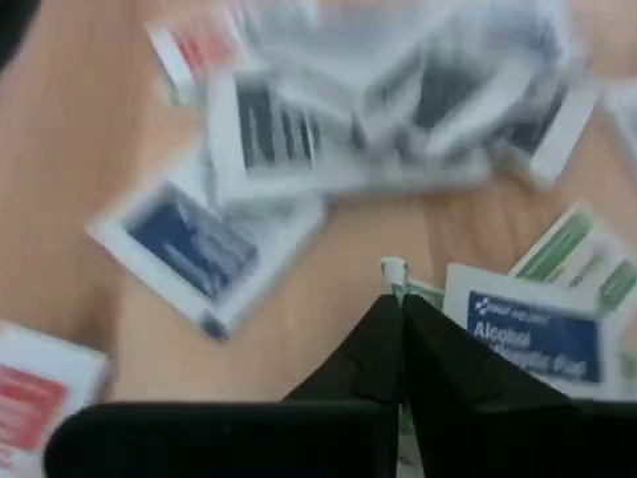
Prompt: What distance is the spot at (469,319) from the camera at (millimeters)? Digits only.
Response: 111

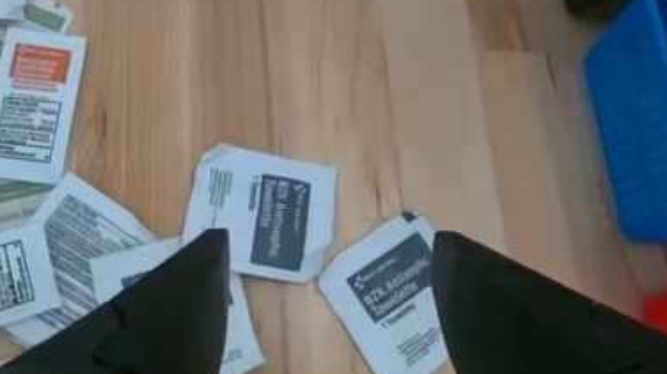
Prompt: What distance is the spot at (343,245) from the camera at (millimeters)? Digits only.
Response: 233

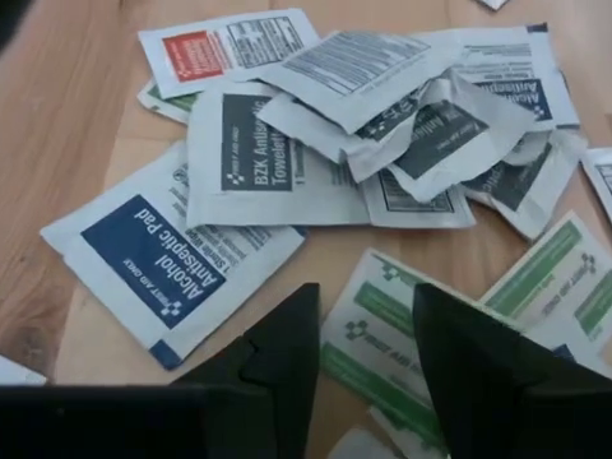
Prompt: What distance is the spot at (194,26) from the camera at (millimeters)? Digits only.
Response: 151

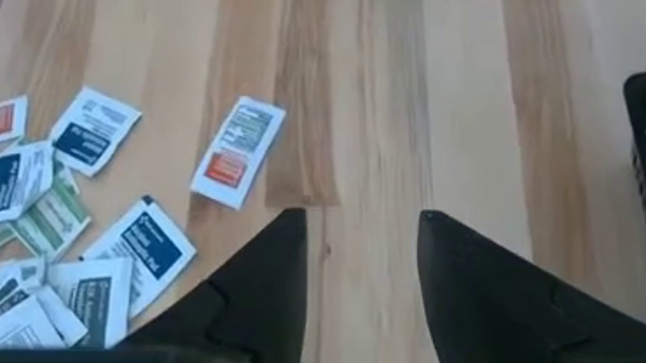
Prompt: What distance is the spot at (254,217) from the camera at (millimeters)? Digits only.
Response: 301

